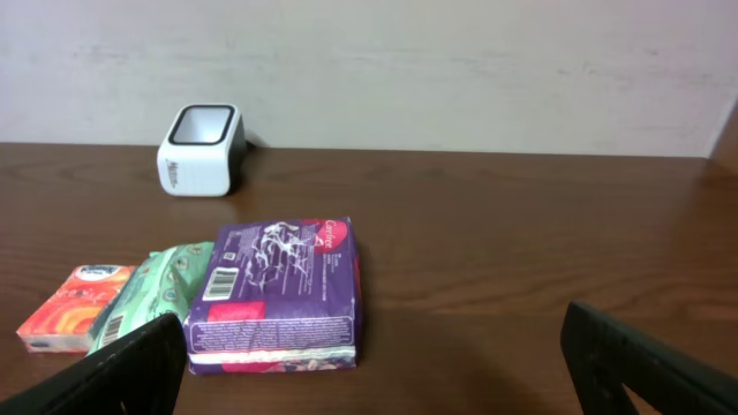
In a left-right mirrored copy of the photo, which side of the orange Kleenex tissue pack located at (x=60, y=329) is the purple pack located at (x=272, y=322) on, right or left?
Left.

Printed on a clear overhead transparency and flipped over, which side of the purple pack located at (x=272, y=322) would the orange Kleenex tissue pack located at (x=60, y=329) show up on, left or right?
Right.

